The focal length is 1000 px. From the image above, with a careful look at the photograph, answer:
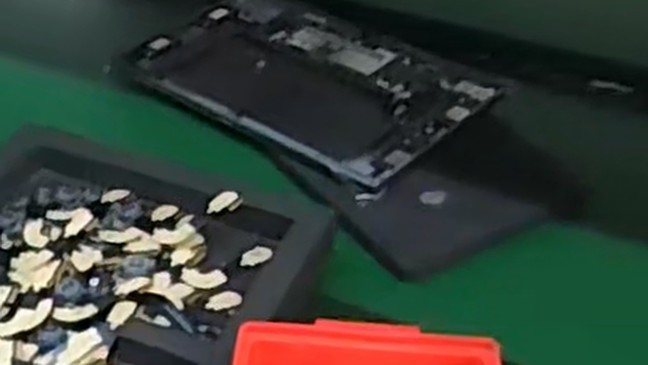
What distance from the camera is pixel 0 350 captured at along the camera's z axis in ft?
1.691

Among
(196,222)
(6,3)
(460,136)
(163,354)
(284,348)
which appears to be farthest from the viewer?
(6,3)

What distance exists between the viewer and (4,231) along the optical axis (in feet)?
1.952

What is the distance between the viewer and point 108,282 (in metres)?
0.557

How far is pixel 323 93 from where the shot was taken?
0.739 meters

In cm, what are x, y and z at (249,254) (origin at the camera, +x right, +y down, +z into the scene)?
(-4.3, 4.2, 58.1)

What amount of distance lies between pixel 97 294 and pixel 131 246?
3.9cm

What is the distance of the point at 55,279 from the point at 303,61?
297 mm

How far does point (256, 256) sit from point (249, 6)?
0.314m

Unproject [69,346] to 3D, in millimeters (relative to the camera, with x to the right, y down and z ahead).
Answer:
(-134, 87, 523)

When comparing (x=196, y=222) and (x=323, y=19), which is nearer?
(x=196, y=222)

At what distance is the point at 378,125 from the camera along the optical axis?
2.312 feet

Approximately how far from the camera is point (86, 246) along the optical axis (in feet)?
1.890

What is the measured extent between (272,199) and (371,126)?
131 mm

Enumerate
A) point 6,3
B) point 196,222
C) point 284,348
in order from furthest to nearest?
point 6,3 → point 196,222 → point 284,348

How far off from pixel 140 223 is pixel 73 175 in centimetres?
7.2

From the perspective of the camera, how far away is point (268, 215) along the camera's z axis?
58.4 cm

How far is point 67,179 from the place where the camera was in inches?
24.98

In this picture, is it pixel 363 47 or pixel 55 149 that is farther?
pixel 363 47

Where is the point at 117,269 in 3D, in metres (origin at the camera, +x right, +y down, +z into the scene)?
(-0.117, 0.049, 0.564)

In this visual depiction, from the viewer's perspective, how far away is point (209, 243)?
23.11 inches

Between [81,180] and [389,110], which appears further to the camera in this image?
[389,110]

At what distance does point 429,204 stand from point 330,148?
0.084 metres
